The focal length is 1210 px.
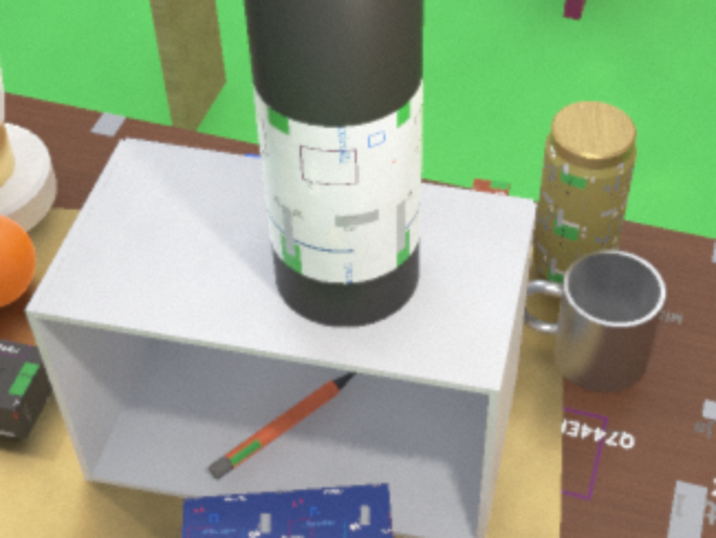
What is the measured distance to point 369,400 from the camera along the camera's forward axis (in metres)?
0.898

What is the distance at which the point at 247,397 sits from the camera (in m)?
0.903

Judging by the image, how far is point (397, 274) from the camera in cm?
69.8

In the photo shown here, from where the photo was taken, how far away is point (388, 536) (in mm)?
748

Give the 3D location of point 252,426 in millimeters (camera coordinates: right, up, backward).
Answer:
(-75, -114, -886)

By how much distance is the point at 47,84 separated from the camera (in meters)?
2.569

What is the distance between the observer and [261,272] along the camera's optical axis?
74.7cm

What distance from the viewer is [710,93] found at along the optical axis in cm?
250.9

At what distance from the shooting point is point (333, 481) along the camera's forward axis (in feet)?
2.795

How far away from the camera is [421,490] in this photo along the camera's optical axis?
845 millimetres
